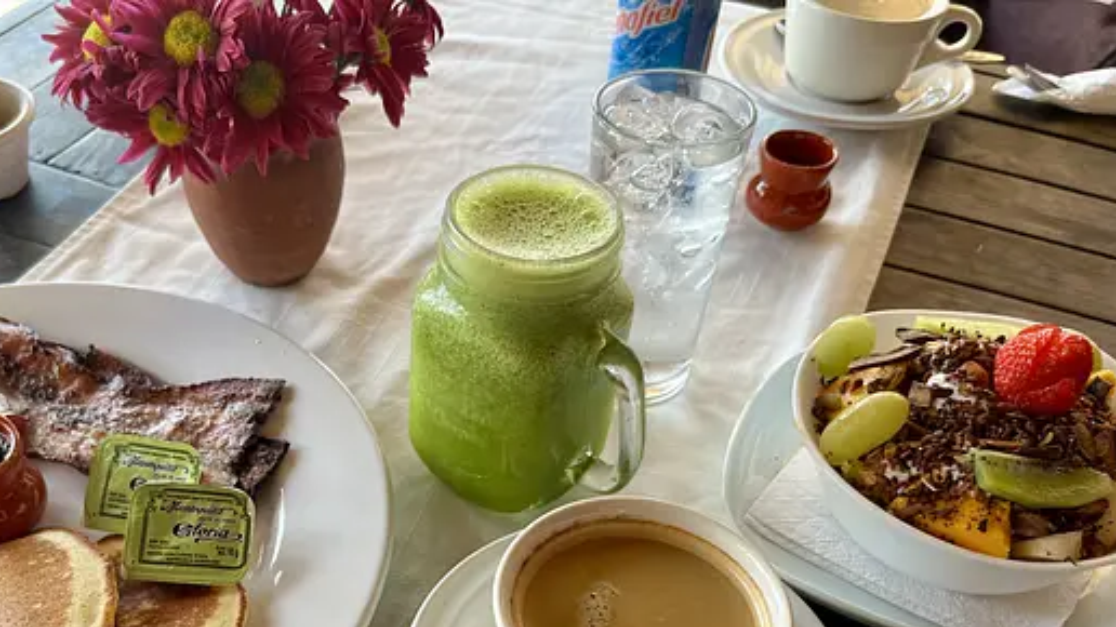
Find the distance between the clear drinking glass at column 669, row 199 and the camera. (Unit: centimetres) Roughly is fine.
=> 62 cm
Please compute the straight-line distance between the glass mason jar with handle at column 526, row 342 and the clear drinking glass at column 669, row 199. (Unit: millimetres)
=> 134 mm
